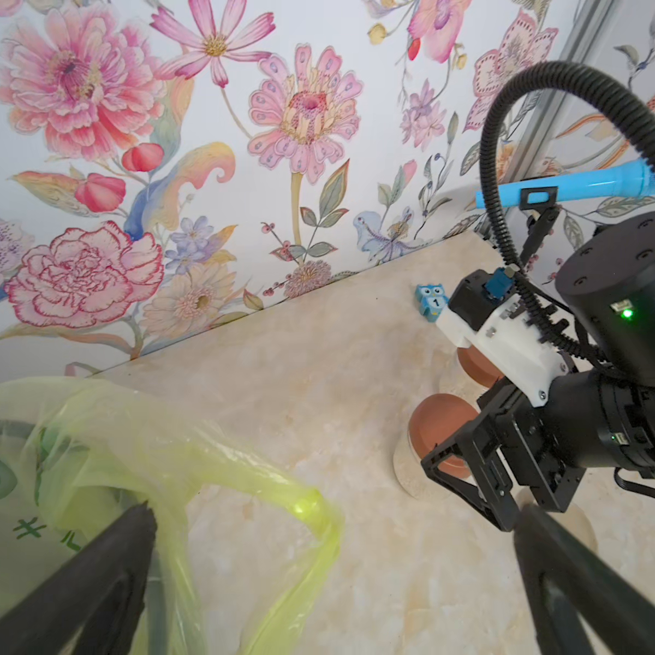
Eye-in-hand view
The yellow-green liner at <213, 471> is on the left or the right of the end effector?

Left.

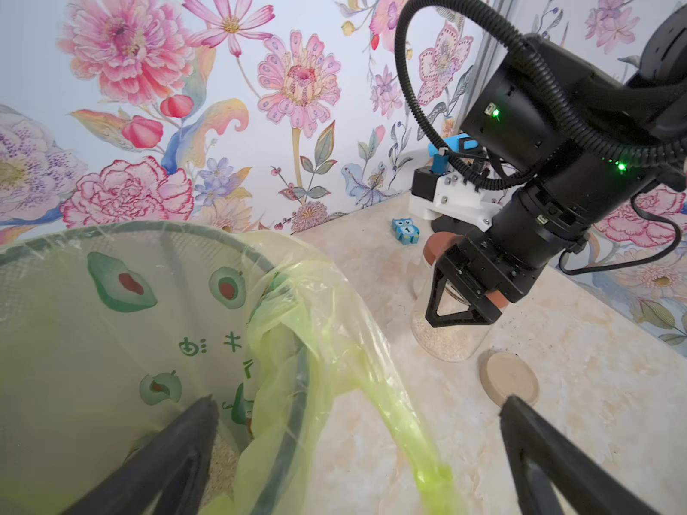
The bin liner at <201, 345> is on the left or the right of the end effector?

Left.

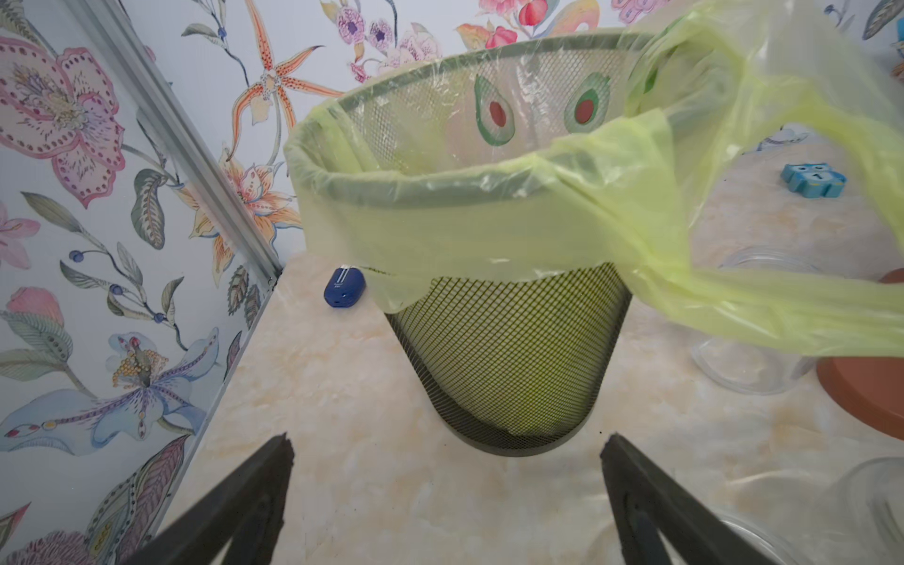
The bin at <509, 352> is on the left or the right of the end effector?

Right.

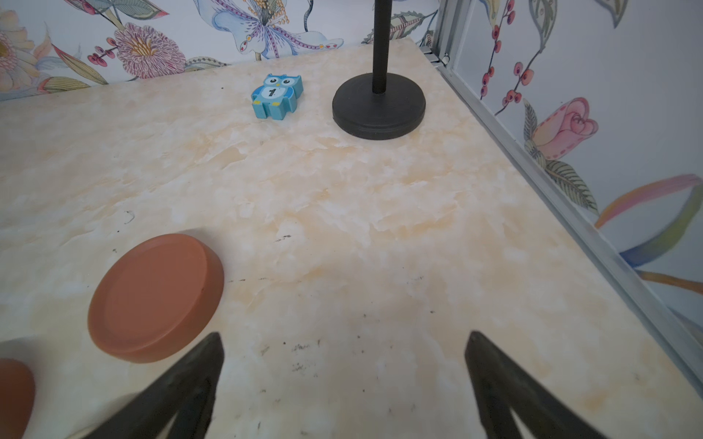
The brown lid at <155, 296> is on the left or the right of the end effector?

Left.

